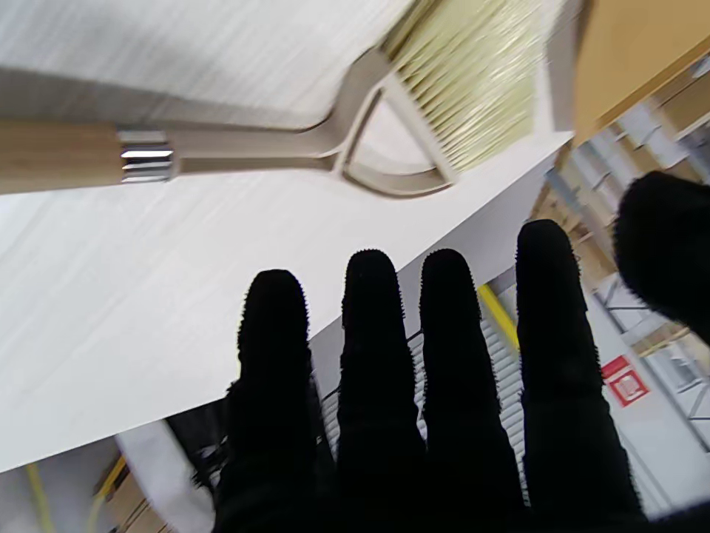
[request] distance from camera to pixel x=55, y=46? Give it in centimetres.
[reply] about 13cm
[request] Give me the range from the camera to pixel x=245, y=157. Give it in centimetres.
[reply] about 18cm
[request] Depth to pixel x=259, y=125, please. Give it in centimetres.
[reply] about 19cm
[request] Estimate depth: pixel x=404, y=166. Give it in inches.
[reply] about 11in
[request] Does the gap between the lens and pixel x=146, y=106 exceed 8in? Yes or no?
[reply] no
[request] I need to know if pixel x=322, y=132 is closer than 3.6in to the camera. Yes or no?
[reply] no
